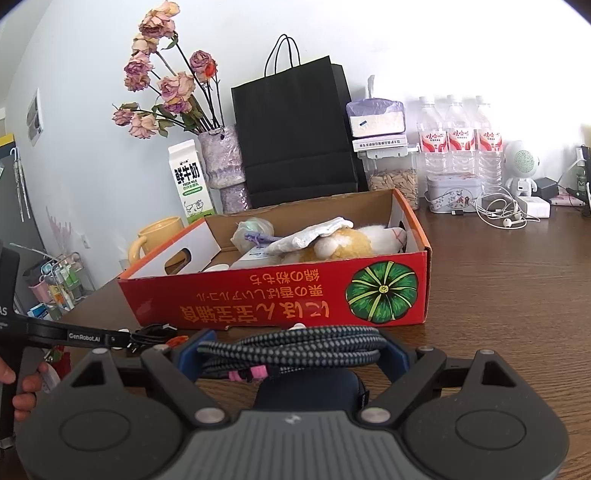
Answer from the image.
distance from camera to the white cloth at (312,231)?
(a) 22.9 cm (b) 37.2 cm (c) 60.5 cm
(a) 22.9 cm
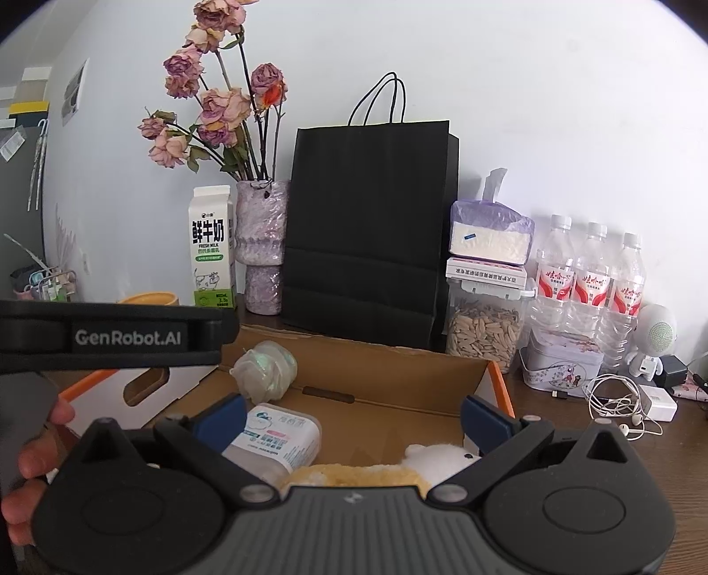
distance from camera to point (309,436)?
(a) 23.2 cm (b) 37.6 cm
(a) 23.2 cm
